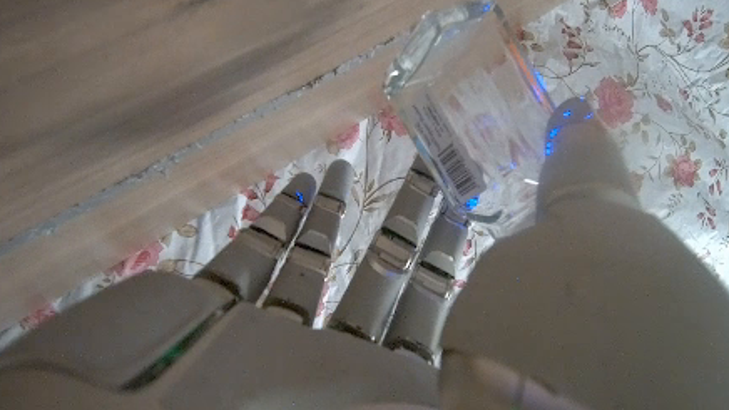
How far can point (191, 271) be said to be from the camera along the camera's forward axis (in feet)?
1.494

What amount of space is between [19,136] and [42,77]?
0.093ft

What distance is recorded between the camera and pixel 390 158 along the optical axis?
1.757 feet

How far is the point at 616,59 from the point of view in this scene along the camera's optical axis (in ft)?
2.176

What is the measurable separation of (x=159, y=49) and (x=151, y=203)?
0.185m

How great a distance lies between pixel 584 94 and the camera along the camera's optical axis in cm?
61.0

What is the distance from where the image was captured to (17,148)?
0.403ft

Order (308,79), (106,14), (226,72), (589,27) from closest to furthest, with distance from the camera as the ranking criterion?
1. (106,14)
2. (226,72)
3. (308,79)
4. (589,27)

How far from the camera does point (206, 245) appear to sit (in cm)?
46.4

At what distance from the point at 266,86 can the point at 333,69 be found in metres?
0.054

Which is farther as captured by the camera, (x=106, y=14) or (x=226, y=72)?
(x=226, y=72)

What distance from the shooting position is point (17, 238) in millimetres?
188

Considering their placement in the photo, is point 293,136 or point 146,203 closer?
point 146,203

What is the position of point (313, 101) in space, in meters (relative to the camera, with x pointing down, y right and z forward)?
(-0.067, -0.036, 0.279)

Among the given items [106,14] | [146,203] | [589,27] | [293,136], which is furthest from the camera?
[589,27]

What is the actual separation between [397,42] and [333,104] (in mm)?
83

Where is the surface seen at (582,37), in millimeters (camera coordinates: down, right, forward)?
(-265, 380, 659)

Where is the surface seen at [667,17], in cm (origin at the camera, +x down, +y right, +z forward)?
(-33.2, 59.0, 73.2)

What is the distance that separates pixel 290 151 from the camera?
0.412 meters

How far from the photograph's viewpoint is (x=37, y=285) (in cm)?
29.6

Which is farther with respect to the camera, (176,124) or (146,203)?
(146,203)

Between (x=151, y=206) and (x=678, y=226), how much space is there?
30.21 inches

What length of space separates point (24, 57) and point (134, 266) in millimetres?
402
